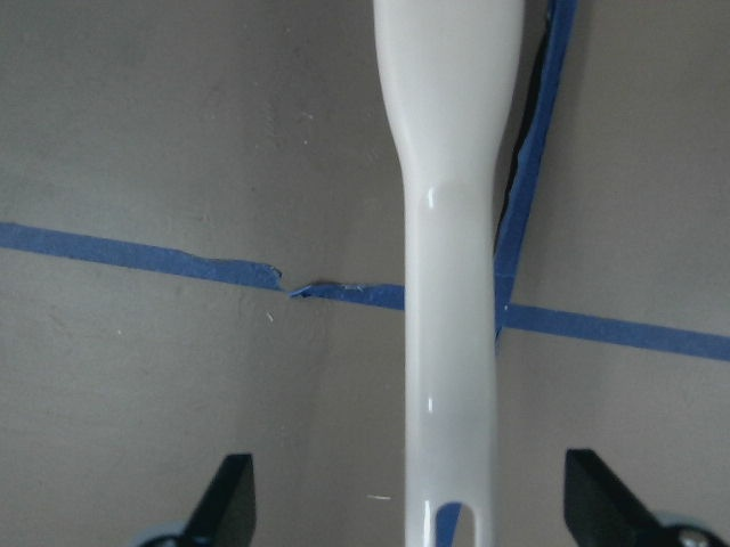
Of the two, the point at (72, 207) and the point at (415, 274), which one is farther back? -> The point at (72, 207) sits farther back.
the point at (435, 81) further than 0.2 meters from cam
Reply YES or NO. -> NO
what depth is the point at (301, 393) at
No need to be exact. -> Maybe 0.22 meters.
What is the direct line distance between the point at (415, 274) and the point at (301, 393)? No need to be exact. -> Estimated: 0.10 meters.
What's the z-distance of the point at (346, 34) from the camera? No need to be exact. -> The point at (346, 34) sits about 0.18 meters away.
At what distance from the camera does the point at (258, 406) appear? No need to be exact. -> About 0.22 meters.
